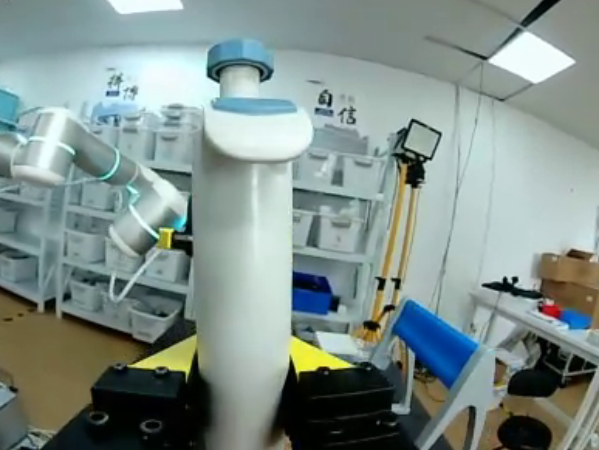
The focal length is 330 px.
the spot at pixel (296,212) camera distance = 204.5 cm.
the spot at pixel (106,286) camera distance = 219.7 cm.
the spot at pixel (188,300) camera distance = 212.2 cm.
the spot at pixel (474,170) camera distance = 275.4 cm.
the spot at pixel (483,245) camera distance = 277.5 cm.
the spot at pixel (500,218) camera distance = 278.1 cm.
